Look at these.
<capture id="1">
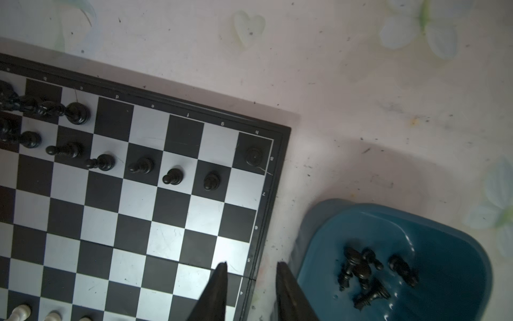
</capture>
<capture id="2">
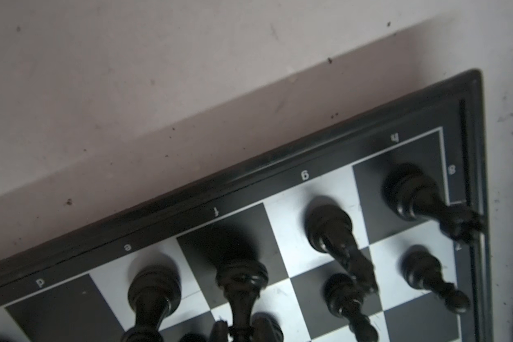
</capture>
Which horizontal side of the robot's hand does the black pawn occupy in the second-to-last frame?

left

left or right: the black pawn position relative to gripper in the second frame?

right

